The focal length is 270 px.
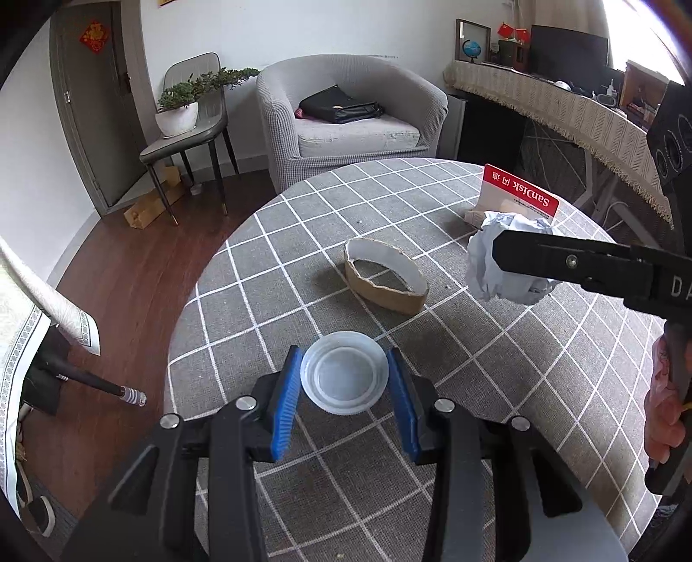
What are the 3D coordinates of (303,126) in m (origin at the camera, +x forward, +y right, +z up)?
(0.897, -0.157, 0.623)

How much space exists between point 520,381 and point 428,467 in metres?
0.072

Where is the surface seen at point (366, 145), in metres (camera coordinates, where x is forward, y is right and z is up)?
(0.877, 0.086, 0.515)

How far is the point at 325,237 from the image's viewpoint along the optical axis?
20.5 centimetres

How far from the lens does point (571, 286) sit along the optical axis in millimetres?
164

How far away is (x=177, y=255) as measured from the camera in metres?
1.004

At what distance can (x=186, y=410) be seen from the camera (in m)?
0.116

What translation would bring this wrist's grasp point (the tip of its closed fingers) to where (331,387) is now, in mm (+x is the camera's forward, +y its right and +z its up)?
(-15, -5, -12)

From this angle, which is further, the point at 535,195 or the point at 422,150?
the point at 422,150

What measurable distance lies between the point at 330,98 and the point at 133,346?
1.310 meters

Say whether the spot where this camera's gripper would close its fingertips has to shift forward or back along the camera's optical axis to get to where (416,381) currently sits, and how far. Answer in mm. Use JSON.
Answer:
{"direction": "back", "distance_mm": 39}

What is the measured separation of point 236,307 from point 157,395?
729mm

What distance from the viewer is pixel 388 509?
87 millimetres

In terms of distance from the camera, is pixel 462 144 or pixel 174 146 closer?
pixel 174 146

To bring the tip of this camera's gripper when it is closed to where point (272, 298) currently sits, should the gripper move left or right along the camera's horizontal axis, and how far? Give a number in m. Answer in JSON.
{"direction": "left", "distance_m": 0.045}

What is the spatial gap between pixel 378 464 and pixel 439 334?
0.080 metres

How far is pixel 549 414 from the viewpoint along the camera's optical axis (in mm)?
105

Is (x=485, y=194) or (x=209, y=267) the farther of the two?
(x=485, y=194)

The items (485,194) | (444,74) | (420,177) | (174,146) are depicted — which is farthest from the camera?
(444,74)

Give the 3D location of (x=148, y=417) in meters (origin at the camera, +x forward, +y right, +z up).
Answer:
(0.554, -0.574, -0.387)

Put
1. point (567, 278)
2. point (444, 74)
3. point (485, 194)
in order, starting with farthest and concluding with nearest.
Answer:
point (444, 74) → point (485, 194) → point (567, 278)

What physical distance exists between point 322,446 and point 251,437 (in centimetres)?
5.6

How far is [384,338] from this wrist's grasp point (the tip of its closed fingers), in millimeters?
29

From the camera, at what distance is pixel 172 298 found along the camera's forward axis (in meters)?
0.845

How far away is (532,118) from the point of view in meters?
0.686

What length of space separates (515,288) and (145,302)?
1.135 m

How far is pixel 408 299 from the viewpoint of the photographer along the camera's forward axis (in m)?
0.146
